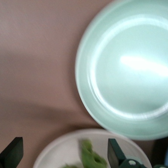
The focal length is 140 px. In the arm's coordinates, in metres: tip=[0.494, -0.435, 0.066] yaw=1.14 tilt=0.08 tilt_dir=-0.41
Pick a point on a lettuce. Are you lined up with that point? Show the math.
Lettuce: at (93, 163)
Spot straight below the gripper: (68, 121)
Gap right in the picture: about 0.040 m
Gap up in the picture: about -0.066 m
Picture right, in the arm's axes = (cos(yaw), sin(yaw)) = (cos(1.14), sin(1.14)) = (0.418, 0.909)
Picture up, in the arm's axes = (-sin(yaw), cos(yaw)) = (-0.909, 0.418)
Move = gap right * picture right + gap up * picture up = 0.040 * (0.418, 0.909) + (-0.066) * (-0.909, 0.418) = (0.077, 0.009) m
New position = tip + move = (0.494, -0.435) + (0.077, 0.009) = (0.571, -0.426) m
Distance to move = sqrt(0.077^2 + 0.009^2) = 0.078 m
Lined up (within 0.02 m)? 0.078 >= 0.02, so no
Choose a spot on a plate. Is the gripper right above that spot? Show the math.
Plate: at (49, 159)
Spot straight below the gripper: (68, 121)
Gap right in the picture: about -0.032 m
Gap up in the picture: about -0.060 m
Picture right, in the arm's axes = (cos(yaw), sin(yaw)) = (cos(1.14), sin(1.14)) = (0.418, 0.909)
Picture up, in the arm's axes = (-sin(yaw), cos(yaw)) = (-0.909, 0.418)
Move = gap right * picture right + gap up * picture up = -0.032 * (0.418, 0.909) + (-0.060) * (-0.909, 0.418) = (0.041, -0.054) m
New position = tip + move = (0.494, -0.435) + (0.041, -0.054) = (0.535, -0.489) m
Distance to move = sqrt(0.041^2 + (-0.054)^2) = 0.068 m
Lined up (within 0.02 m)? 0.068 >= 0.02, so no
